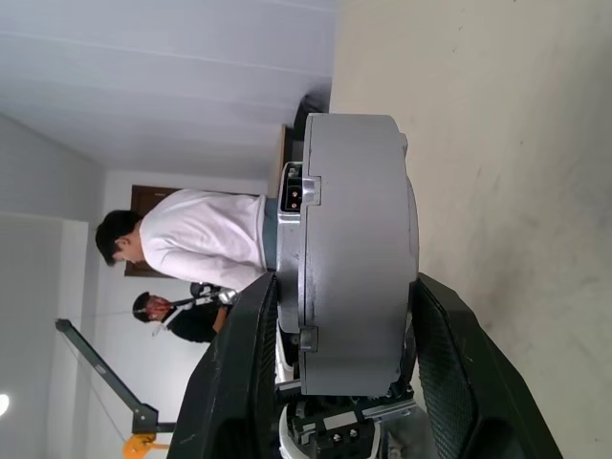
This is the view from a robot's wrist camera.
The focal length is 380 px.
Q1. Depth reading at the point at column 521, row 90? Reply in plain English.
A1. Looks like 0.202 m.

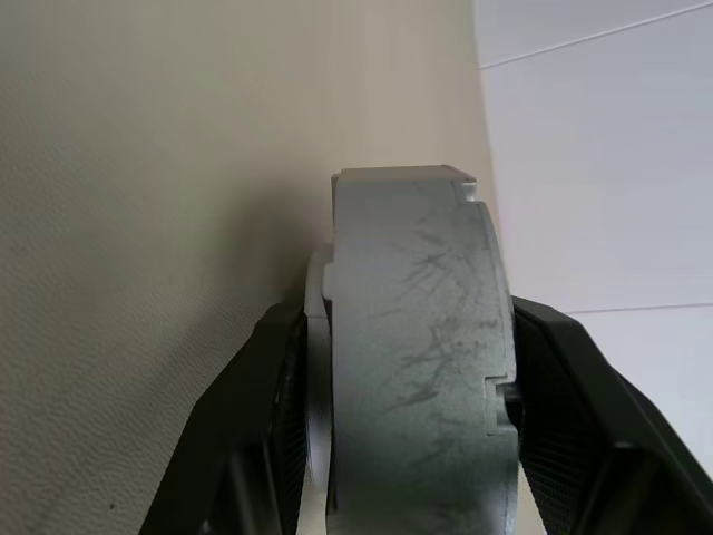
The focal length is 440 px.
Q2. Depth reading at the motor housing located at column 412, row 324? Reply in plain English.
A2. Looks like 0.071 m.

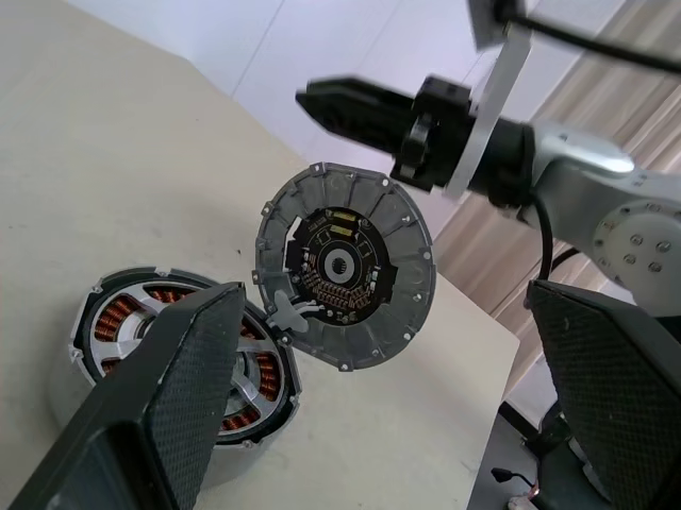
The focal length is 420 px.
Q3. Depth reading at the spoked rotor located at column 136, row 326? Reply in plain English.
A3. Looks like 0.169 m.

